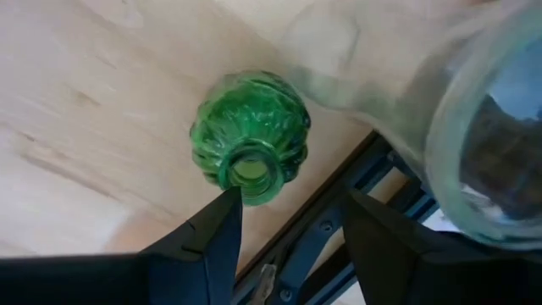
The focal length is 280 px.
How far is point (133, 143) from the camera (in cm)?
18.4
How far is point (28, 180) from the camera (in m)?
0.191
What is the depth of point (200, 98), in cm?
17.4
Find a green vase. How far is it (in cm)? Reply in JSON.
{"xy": [251, 126], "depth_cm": 12.4}
